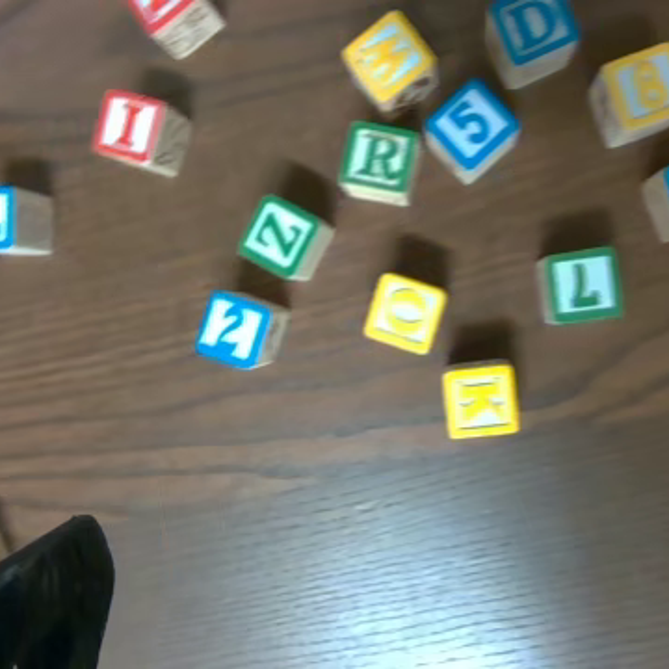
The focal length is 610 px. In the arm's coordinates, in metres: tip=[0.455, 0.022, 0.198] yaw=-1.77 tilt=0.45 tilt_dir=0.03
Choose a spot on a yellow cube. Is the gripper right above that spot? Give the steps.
Yellow cube: pixel (480, 383)
Spot straight below the gripper: (438, 407)
Offset right in the image ~ 0.020 m
Offset up in the image ~ 0.015 m
Image right, in the arm's axes = (cos(yaw), sin(yaw)) = (cos(-1.77), sin(-1.77)) = (-0.198, -0.980)
Image up, in the arm's axes = (-sin(yaw), cos(yaw)) = (0.980, -0.198)
Move = offset right * image right + offset up * image up = 0.020 * (-0.198, -0.980) + 0.015 * (0.980, -0.198) = (0.011, -0.023) m
Target = tip + move = (0.455, 0.022) + (0.011, -0.023) = (0.466, -0.001) m
Distance to move = sqrt(0.011**2 + (-0.023)**2) = 0.025 m
Lined up (within 0.02 m)? 0.025 >= 0.02, so no
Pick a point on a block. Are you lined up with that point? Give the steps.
Block: pixel (472, 129)
Spot straight below the gripper: (438, 407)
Offset right in the image ~ 0.016 m
Offset up in the image ~ 0.126 m
Image right, in the arm's axes = (cos(yaw), sin(yaw)) = (cos(-1.77), sin(-1.77)) = (-0.198, -0.980)
Image up, in the arm's axes = (-sin(yaw), cos(yaw)) = (0.980, -0.198)
Move = offset right * image right + offset up * image up = 0.016 * (-0.198, -0.980) + 0.126 * (0.980, -0.198) = (0.120, -0.041) m
Target = tip + move = (0.455, 0.022) + (0.120, -0.041) = (0.575, -0.019) m
Distance to move = sqrt(0.120**2 + (-0.041)**2) = 0.127 m
Lined up (within 0.02 m)? 0.127 >= 0.02, so no
